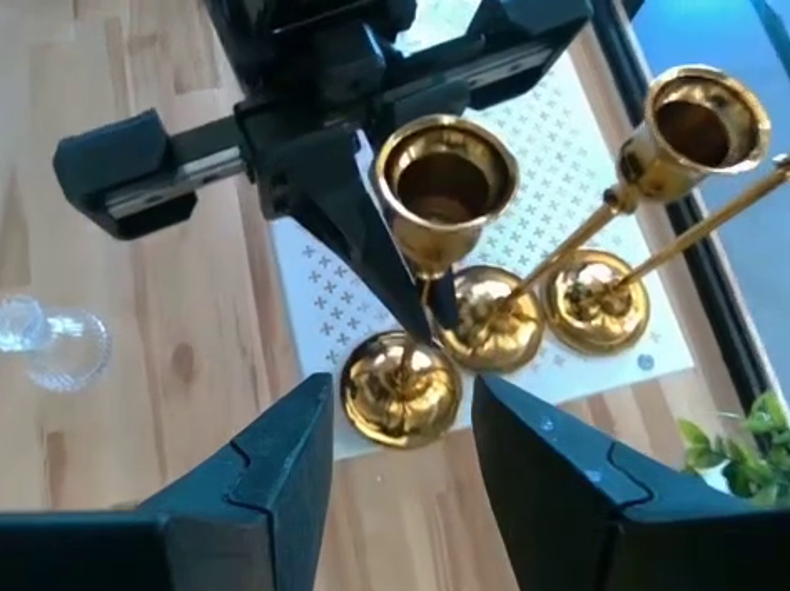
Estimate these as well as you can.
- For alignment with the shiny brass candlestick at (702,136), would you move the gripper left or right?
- right
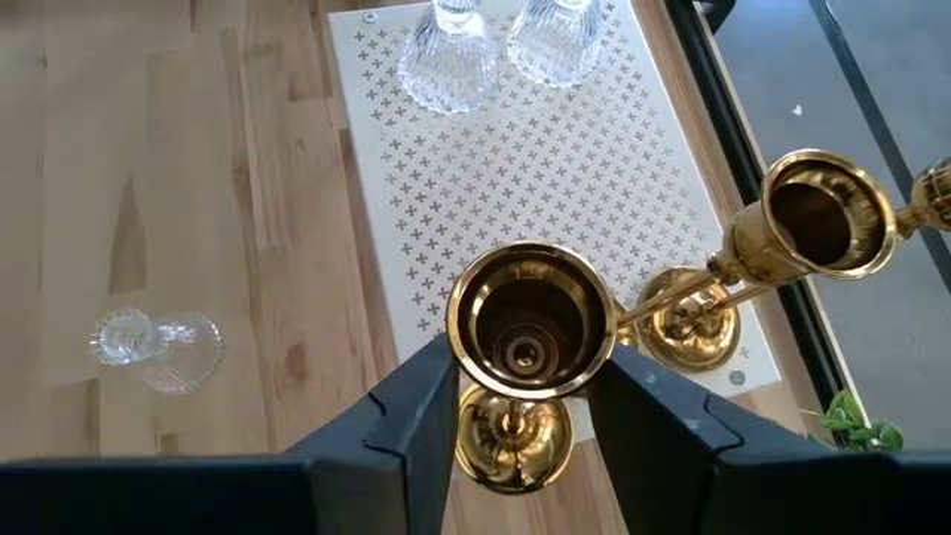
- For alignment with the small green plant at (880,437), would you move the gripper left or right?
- right
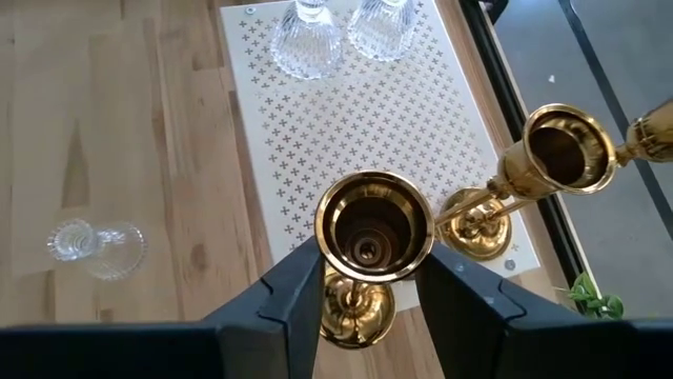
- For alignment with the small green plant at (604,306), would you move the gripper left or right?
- right
